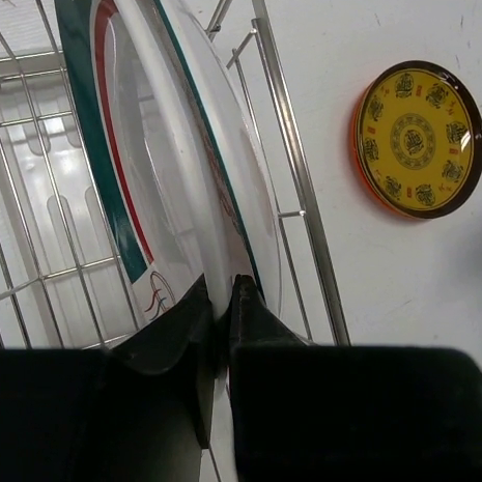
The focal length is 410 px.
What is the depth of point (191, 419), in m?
0.073
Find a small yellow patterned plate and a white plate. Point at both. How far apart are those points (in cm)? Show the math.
Small yellow patterned plate: pixel (417, 126), depth ≈ 40.0 cm
White plate: pixel (244, 176), depth ≈ 13.3 cm
Offset across the image ≈ 19.4 cm
Depth offset = 40.0 - 13.3 = 26.7 cm
Straight-line distance = √(offset across the image² + depth offset²) = √(19.4² + 26.7²) = 33.0 cm
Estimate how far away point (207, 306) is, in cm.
11.0
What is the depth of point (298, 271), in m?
0.381
